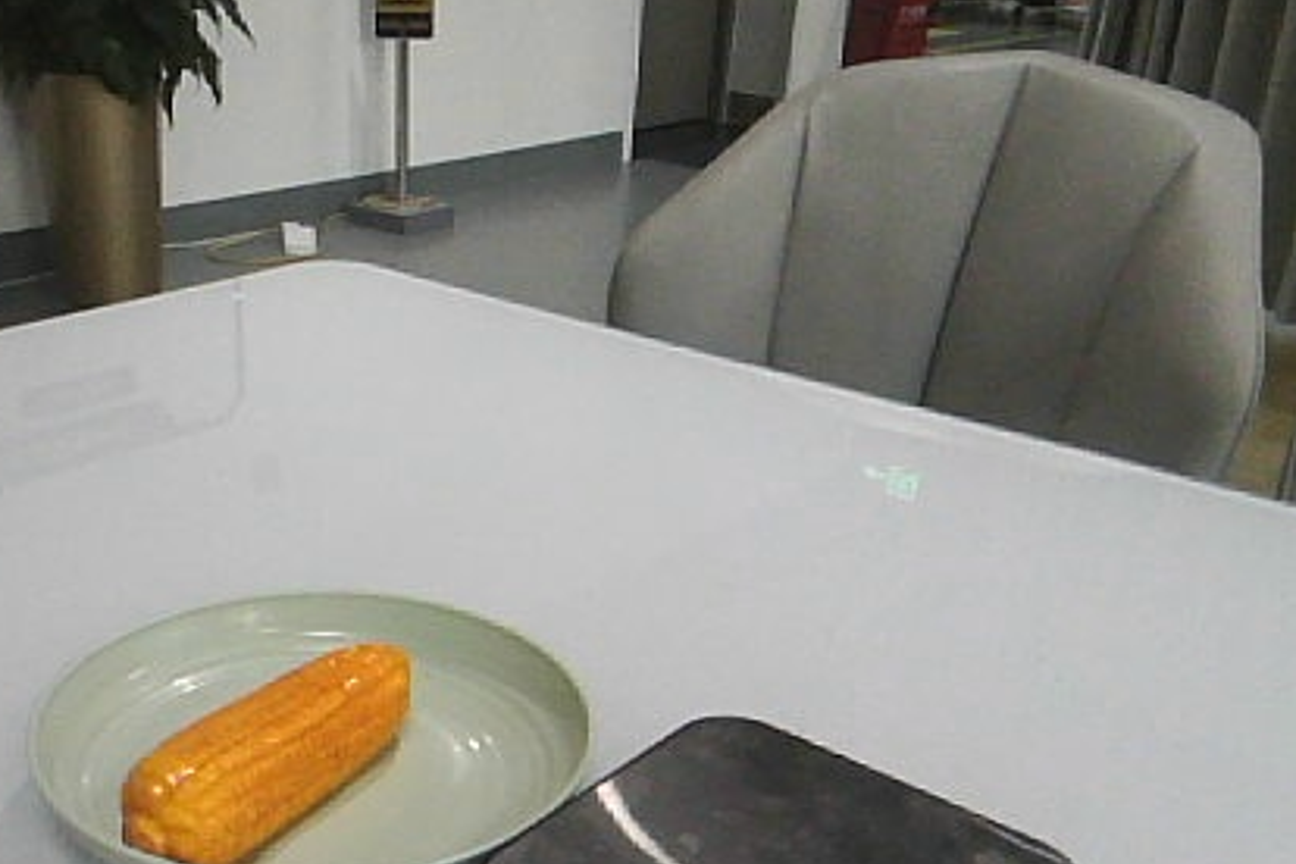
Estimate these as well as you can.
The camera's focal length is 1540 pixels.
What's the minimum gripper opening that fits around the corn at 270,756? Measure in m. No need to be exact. 0.04 m.
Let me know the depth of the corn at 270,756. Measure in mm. 499 mm.
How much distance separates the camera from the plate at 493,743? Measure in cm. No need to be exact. 57 cm.
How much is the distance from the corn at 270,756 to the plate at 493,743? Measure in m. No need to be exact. 0.10 m.
